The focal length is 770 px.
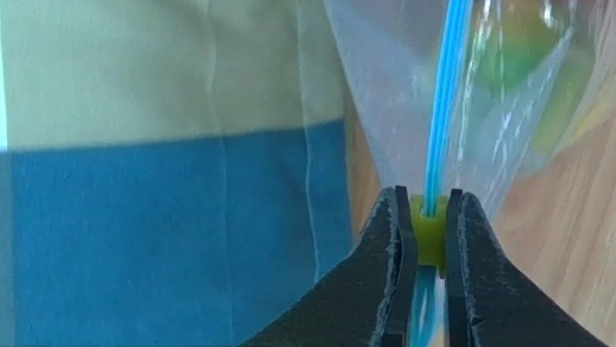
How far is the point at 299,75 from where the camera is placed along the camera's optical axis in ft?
1.15

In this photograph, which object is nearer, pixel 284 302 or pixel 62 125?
pixel 62 125

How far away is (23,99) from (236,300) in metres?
0.11

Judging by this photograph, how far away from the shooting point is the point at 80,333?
295 millimetres

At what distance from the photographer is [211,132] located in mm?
311

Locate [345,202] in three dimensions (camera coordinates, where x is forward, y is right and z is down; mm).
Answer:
(365, 19, 13)

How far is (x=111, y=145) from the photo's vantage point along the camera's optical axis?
11.53 inches

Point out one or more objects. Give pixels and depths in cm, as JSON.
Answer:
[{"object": "small yellow-green slider", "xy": [431, 235], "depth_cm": 12.2}]

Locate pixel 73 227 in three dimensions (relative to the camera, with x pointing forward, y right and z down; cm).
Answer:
(29.2, -8.1, 1.8)

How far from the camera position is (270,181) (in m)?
0.33

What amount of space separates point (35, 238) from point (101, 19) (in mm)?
80

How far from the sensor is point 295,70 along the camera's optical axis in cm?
34.9

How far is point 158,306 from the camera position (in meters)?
0.30

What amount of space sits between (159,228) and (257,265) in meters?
0.04

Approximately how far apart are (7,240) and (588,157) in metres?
0.25

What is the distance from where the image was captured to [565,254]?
0.36 meters

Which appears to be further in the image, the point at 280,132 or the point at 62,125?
the point at 280,132
